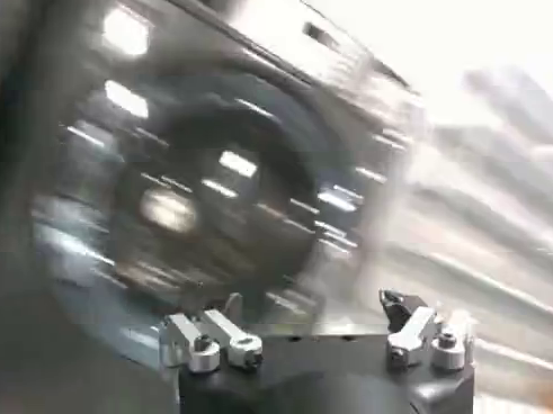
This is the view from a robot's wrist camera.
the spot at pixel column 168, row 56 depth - 68.4 centimetres
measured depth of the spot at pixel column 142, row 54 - 66.7 centimetres
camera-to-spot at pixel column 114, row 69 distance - 66.1 centimetres
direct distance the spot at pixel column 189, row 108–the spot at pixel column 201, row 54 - 10.2 centimetres
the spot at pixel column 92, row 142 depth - 68.3 centimetres
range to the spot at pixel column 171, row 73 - 69.8 centimetres
